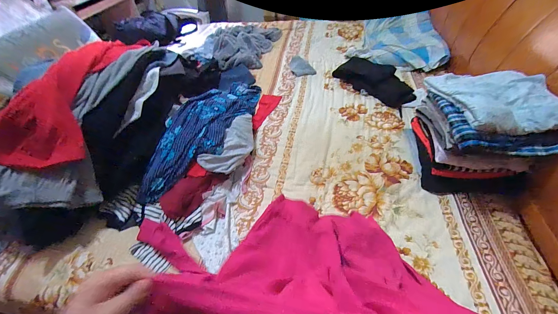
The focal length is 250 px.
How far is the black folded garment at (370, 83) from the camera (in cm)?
108.3
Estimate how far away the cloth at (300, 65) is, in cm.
117.6
